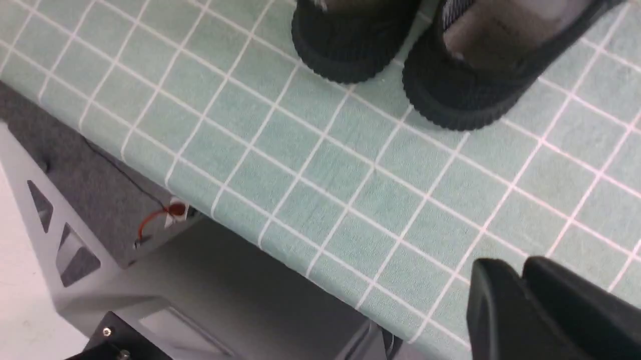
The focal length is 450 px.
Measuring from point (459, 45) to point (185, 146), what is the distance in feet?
0.766

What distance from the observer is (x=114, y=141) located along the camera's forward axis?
39.0cm

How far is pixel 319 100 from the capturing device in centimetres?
36.2

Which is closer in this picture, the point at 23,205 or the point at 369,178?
the point at 369,178

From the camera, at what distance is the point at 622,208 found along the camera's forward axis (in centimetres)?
33.1

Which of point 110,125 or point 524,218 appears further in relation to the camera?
point 110,125

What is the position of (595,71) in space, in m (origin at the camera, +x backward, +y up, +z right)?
(-0.336, 0.086, 0.195)

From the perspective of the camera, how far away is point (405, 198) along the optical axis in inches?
13.91

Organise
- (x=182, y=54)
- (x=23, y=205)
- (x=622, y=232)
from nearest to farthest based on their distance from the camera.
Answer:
1. (x=622, y=232)
2. (x=182, y=54)
3. (x=23, y=205)

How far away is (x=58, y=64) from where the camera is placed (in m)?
0.401

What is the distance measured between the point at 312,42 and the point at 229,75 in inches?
3.46

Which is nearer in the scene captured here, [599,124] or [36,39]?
[599,124]

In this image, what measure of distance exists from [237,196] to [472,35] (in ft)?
0.728

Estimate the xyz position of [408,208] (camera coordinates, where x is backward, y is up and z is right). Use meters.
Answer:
(-0.353, -0.016, 0.061)

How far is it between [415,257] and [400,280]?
2.2 centimetres

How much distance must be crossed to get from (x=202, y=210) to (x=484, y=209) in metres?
0.225

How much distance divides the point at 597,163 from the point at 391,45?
174mm

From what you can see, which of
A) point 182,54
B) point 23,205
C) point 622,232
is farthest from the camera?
point 23,205

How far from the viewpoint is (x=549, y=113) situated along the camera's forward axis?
1.117 feet

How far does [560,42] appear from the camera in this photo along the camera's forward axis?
10.58 inches

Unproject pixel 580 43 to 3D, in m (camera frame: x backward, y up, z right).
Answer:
(-0.338, 0.107, 0.185)

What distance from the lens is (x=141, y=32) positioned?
387mm

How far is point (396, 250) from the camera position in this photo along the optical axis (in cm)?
35.3
